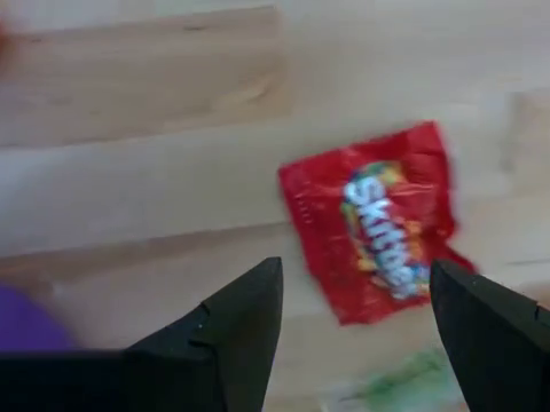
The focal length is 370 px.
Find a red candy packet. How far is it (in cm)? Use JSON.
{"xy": [364, 190], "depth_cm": 15.0}
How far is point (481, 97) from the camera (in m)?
0.154
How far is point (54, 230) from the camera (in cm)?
15.9
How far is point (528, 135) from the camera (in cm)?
15.9
